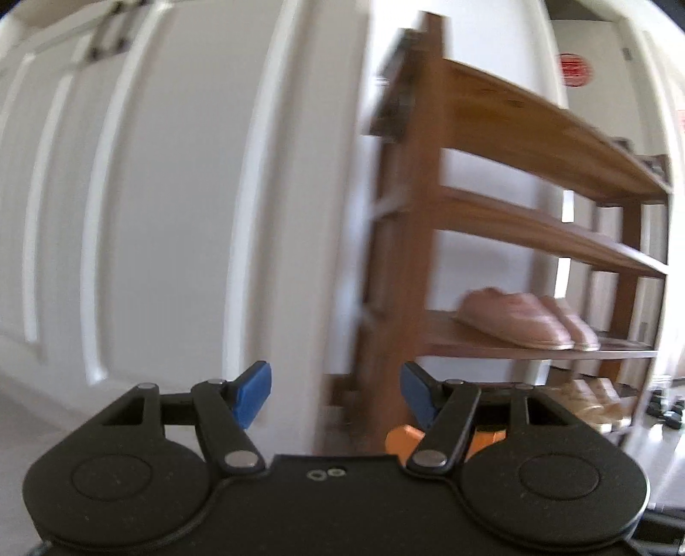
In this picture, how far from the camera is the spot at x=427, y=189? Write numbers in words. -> three hundred thirty-eight millimetres
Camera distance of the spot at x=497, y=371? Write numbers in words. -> seven hundred ninety-one millimetres
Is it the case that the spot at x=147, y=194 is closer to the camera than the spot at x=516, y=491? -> no
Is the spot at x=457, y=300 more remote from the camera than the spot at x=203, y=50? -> yes
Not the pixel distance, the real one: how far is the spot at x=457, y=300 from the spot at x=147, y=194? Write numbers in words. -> six hundred ninety-two millimetres
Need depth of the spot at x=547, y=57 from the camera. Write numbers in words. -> six hundred seventy-one millimetres
